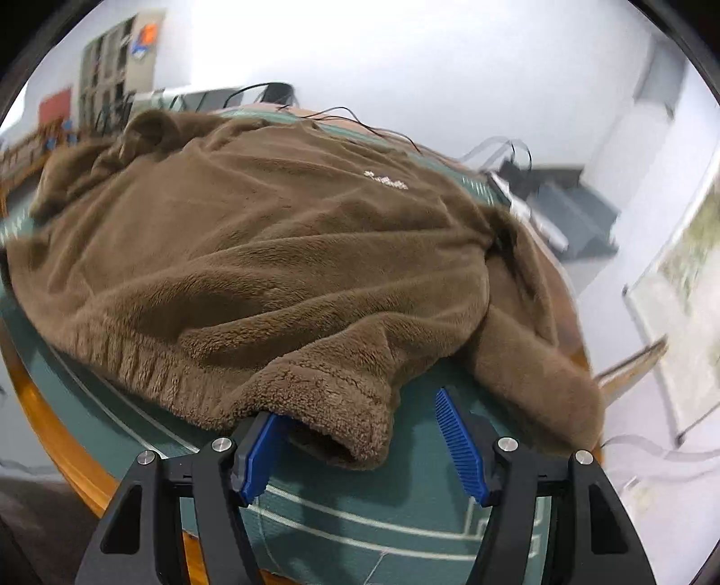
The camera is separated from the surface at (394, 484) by 12.3 centimetres.
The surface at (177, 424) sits 10.7 centimetres from the camera.
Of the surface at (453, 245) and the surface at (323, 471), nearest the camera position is the surface at (323, 471).
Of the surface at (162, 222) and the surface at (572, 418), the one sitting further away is the surface at (162, 222).
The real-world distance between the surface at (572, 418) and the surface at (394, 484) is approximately 12.2 centimetres.
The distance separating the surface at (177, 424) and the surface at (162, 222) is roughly 17.2 centimetres.
